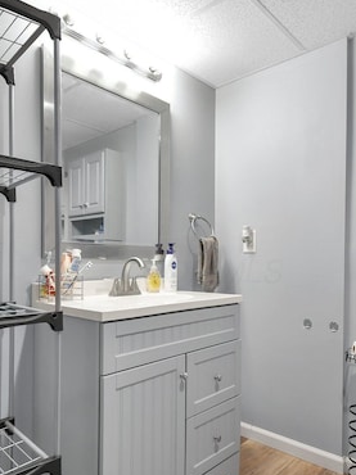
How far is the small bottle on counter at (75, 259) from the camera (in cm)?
157.4
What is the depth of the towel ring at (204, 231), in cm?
232.0
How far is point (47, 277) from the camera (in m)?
1.493
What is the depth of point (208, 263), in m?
2.225
